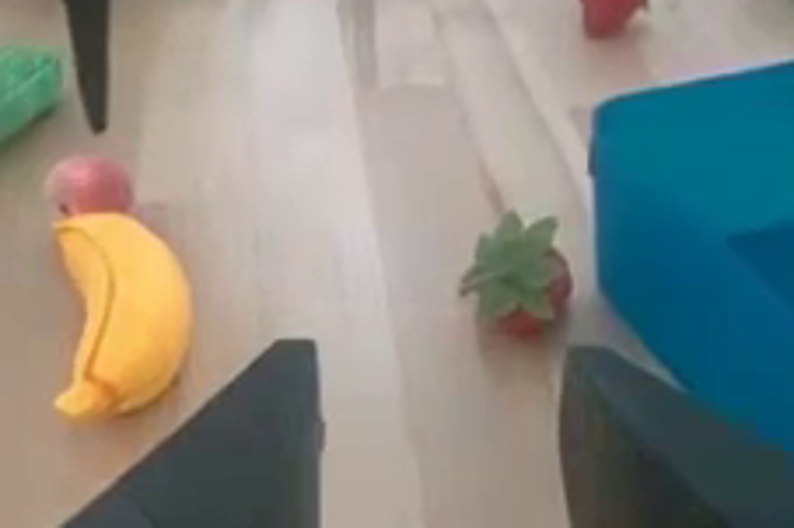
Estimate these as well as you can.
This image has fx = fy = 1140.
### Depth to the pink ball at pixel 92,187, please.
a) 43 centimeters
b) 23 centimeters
a)

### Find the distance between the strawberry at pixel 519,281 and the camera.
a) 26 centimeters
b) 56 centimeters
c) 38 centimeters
c)

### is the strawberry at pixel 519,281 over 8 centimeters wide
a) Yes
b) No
b)

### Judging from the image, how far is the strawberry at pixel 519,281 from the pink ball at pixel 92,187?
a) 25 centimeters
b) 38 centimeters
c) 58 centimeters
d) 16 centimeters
d)

